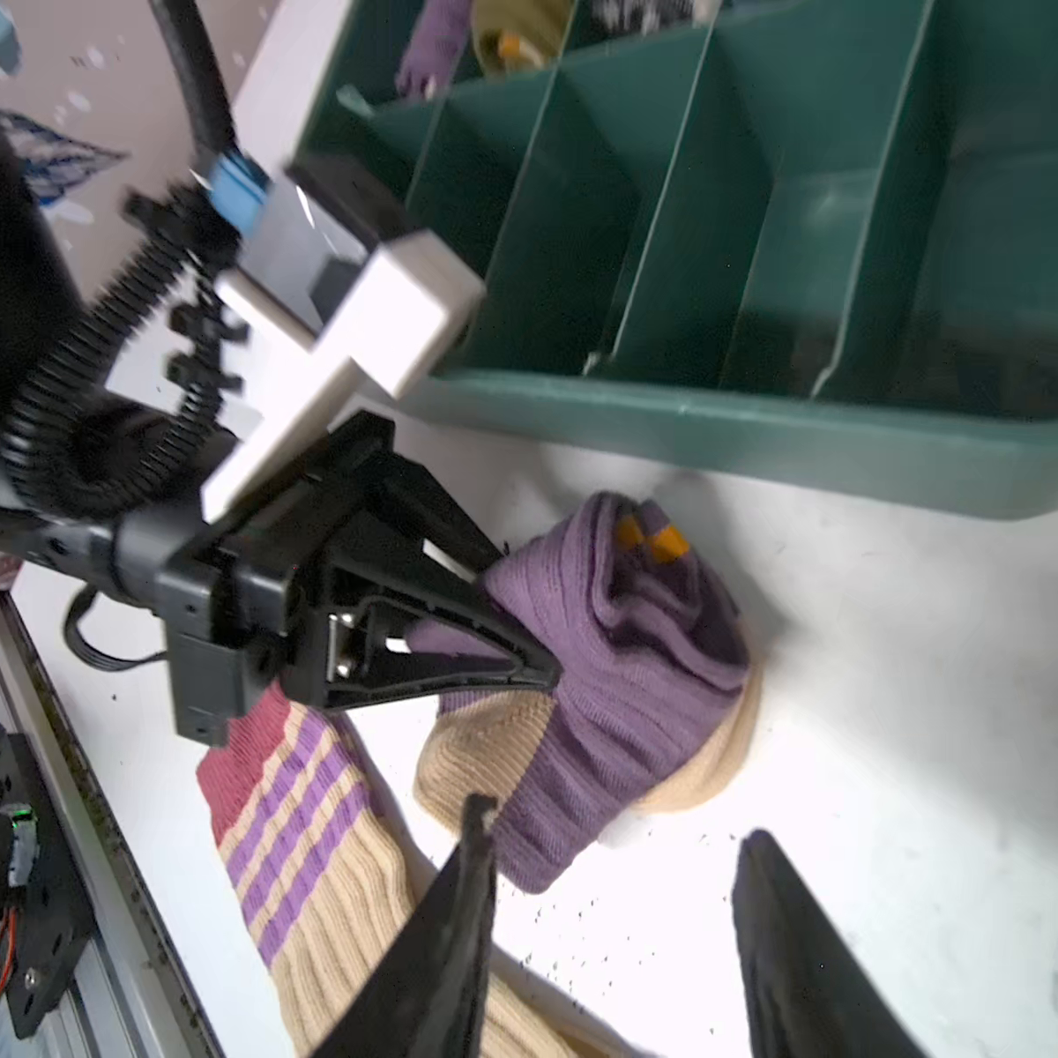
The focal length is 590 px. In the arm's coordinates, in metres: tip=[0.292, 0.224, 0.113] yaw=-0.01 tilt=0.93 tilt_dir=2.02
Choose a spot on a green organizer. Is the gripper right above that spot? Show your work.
Green organizer: pixel (879, 248)
Where the gripper would land: (780, 800)
Offset right in the picture ≈ 0.052 m
Offset up in the picture ≈ 0.126 m
Picture right, in the arm's axes = (cos(yaw), sin(yaw)) = (cos(-0.01), sin(-0.01)) = (1.000, -0.010)
Picture up, in the arm's axes = (-sin(yaw), cos(yaw)) = (0.010, 1.000)
Move = offset right · picture right + offset up · picture up = 0.052 · (1.000, -0.010) + 0.126 · (0.010, 1.000) = (0.053, 0.125) m
Goal = tip + move = (0.292, 0.224) + (0.053, 0.125) = (0.345, 0.349) m
Length of the move = √(0.053² + 0.125²) = 0.136 m
Lined up (within 0.02 m)? 0.136 ≥ 0.02, so no
